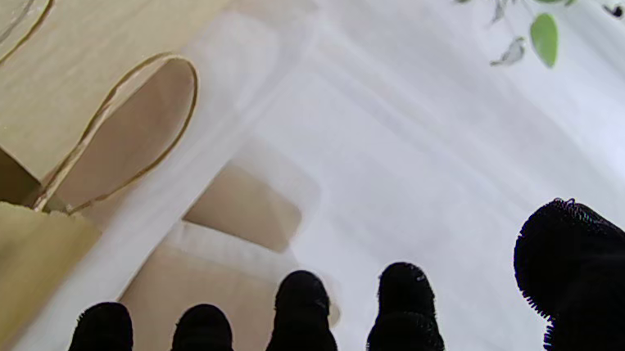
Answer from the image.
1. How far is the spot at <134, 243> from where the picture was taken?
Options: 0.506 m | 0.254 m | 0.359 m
0.506 m
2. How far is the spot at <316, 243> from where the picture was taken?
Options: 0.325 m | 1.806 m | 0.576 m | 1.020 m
0.576 m
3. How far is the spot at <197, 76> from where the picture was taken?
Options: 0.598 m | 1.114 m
0.598 m
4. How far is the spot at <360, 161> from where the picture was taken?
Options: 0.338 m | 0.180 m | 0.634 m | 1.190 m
0.634 m
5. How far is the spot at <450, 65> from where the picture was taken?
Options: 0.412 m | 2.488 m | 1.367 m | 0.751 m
0.751 m
